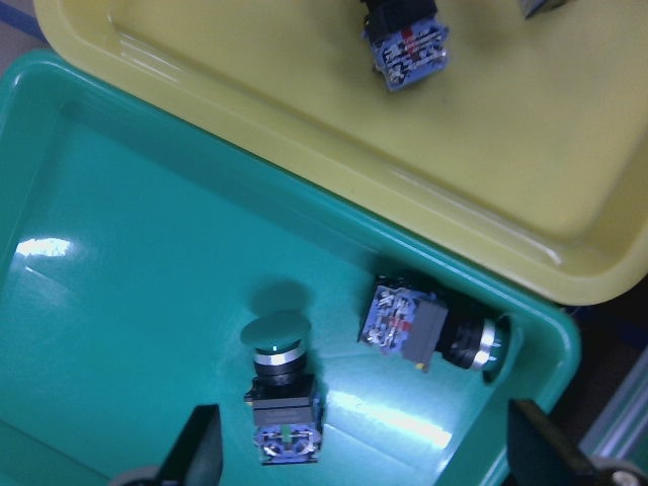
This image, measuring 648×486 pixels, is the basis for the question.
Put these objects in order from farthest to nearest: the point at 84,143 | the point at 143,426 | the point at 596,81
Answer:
1. the point at 143,426
2. the point at 84,143
3. the point at 596,81

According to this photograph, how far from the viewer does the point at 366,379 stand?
277mm

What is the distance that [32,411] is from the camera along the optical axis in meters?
0.30

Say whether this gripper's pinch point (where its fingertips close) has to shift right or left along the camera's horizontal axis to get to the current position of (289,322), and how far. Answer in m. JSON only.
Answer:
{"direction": "left", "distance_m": 0.032}

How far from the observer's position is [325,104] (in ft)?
0.83

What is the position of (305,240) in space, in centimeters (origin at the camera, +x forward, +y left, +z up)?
(26.6, 1.2, 0.2)

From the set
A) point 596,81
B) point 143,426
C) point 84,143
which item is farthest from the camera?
point 143,426

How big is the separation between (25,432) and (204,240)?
0.17m

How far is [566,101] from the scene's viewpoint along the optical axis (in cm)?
24.5

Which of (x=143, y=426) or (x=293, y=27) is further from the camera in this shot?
(x=143, y=426)

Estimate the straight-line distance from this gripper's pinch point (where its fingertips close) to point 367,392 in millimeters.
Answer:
122

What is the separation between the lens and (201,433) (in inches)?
4.95

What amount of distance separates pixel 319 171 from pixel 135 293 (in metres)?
0.14

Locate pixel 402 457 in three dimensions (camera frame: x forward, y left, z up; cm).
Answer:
(28.3, -4.6, -12.9)

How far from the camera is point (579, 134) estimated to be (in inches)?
9.71

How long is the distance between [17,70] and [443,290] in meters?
0.25

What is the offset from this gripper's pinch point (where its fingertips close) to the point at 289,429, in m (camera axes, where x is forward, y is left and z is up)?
(0.094, 0.032, -0.043)

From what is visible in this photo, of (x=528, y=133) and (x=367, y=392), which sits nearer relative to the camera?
(x=528, y=133)

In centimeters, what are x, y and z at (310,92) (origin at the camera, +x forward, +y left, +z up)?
(25.3, 0.9, 8.1)

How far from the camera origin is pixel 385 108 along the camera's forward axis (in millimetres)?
252

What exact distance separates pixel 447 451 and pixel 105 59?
28.5cm

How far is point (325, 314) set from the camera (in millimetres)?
272

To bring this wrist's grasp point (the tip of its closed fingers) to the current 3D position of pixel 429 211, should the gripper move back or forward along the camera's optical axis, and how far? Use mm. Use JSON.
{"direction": "forward", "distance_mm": 71}

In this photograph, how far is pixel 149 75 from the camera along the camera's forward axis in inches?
9.08

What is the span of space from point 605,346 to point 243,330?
0.669ft

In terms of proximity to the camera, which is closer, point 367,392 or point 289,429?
point 289,429

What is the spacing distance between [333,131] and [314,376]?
0.14 meters
